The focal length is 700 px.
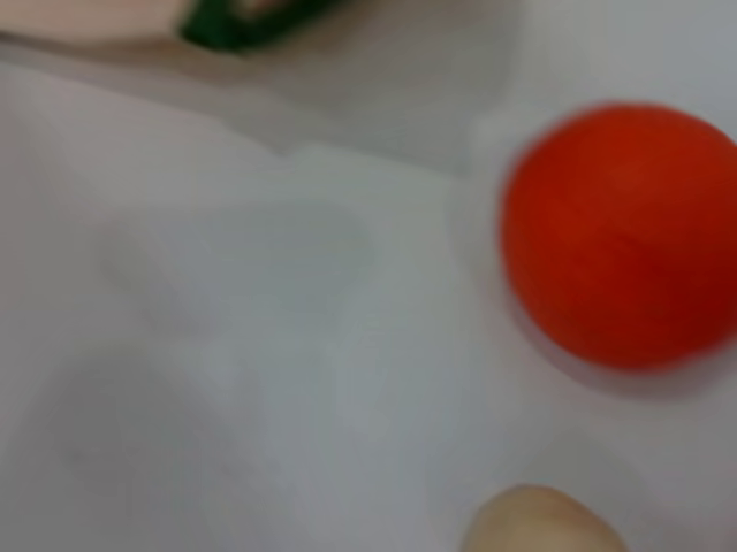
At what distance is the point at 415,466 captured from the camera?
0.24 metres

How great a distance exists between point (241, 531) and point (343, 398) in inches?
2.23

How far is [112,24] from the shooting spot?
289mm

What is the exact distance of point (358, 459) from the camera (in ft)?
0.81

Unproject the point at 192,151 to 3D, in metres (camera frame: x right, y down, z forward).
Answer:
(-0.076, -0.052, 0.289)

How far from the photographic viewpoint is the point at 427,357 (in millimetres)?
258

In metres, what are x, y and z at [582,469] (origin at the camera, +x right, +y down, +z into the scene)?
(0.071, 0.067, 0.243)

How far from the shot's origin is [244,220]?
11.00 inches

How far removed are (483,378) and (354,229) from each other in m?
0.08

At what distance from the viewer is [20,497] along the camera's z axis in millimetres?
246

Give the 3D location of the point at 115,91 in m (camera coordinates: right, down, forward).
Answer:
(-0.111, -0.079, 0.300)

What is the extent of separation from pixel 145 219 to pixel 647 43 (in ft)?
0.73

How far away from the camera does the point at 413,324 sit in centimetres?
26.2

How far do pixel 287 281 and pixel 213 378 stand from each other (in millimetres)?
46

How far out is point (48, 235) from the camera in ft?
0.91

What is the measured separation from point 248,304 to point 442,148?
0.10 meters

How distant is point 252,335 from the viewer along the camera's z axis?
263mm

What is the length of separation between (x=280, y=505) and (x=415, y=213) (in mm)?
121
